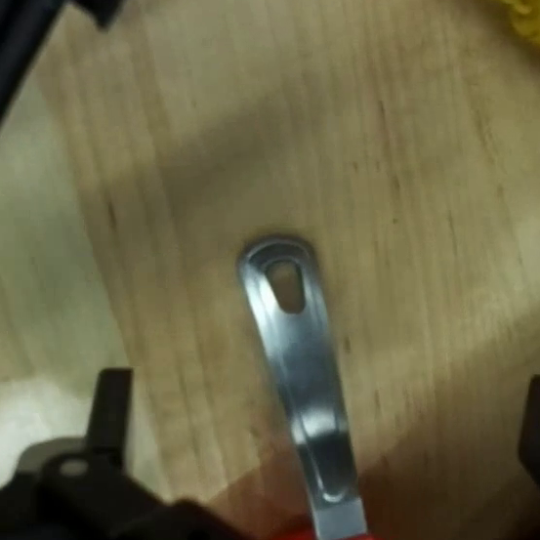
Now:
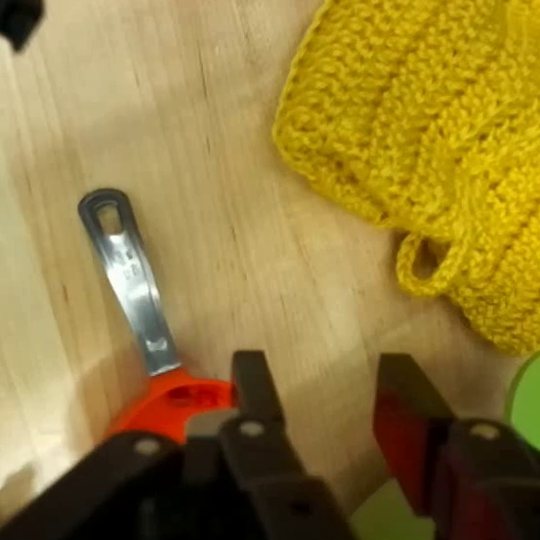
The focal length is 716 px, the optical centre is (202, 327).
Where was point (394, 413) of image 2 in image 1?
on the gripper
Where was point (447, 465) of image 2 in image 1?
on the gripper
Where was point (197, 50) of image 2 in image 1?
out of view
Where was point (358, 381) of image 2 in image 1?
out of view
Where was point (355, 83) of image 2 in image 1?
out of view
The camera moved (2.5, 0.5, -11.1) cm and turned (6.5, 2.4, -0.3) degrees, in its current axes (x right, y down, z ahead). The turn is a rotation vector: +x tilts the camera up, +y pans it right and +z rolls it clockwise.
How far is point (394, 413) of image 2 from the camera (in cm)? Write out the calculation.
Match in image 1: it moves with the camera, so can't triangulate
Depth by eye: about 16.3 cm
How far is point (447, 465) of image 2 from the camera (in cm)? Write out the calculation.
Match in image 1: it moves with the camera, so can't triangulate
Depth by eye: about 13.0 cm
